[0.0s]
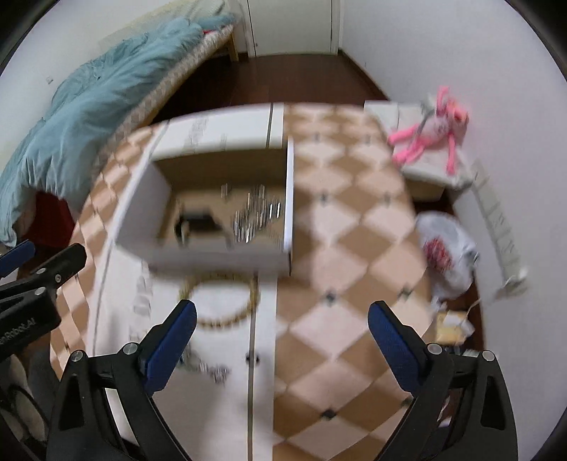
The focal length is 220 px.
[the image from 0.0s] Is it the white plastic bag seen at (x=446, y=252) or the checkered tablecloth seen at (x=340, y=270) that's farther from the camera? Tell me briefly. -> The white plastic bag, by depth.
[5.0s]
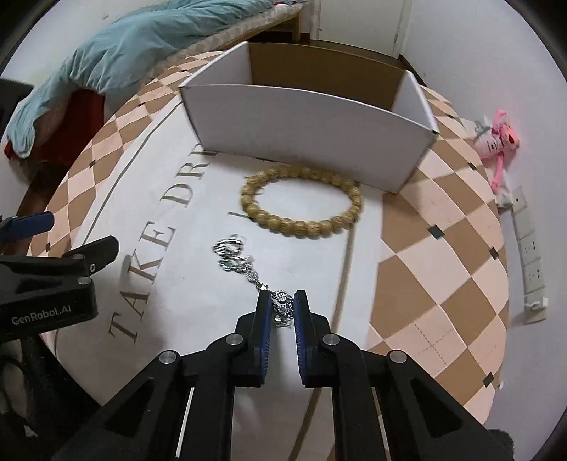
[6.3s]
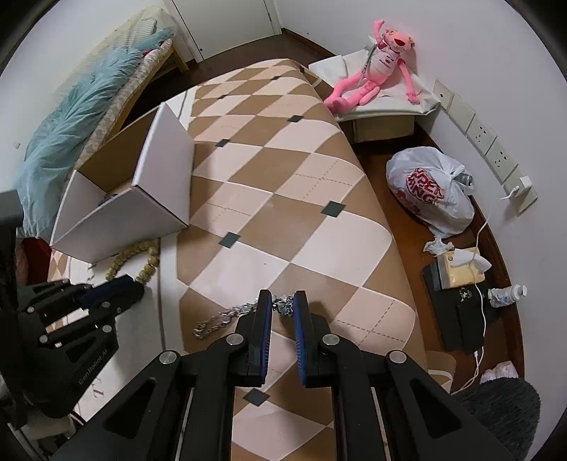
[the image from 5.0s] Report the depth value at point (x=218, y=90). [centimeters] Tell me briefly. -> Roughly 11.7 cm from the viewpoint.
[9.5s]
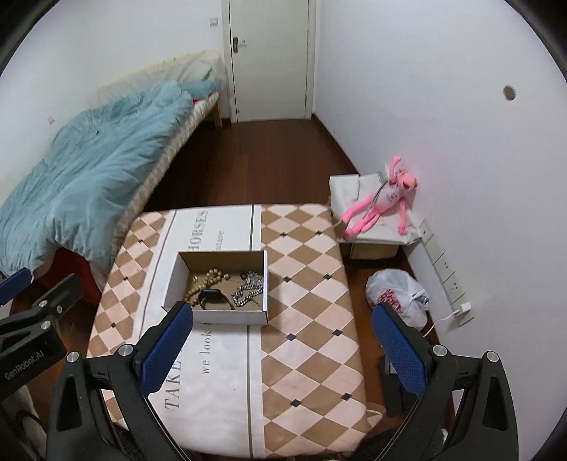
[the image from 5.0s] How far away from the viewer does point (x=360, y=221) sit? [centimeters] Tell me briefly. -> Around 15.1 cm.
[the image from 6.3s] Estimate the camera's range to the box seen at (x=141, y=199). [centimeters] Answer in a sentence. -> That's 13.4 cm.
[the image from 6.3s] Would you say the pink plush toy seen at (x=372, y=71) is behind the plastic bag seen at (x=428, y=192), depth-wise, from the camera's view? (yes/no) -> Yes.
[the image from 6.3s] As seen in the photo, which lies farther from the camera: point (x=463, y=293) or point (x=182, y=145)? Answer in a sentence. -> Point (x=463, y=293) is farther.
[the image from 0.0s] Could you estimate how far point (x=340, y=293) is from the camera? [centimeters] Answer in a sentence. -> The depth is 21.1 cm.
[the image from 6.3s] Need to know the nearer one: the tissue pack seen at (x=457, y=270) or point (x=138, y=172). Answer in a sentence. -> Point (x=138, y=172) is closer to the camera.
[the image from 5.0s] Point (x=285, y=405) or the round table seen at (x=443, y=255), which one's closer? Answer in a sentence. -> Point (x=285, y=405) sits closer.
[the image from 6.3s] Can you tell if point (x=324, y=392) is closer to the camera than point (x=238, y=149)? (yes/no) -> Yes.
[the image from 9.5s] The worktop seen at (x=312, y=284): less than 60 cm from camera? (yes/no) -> Yes.
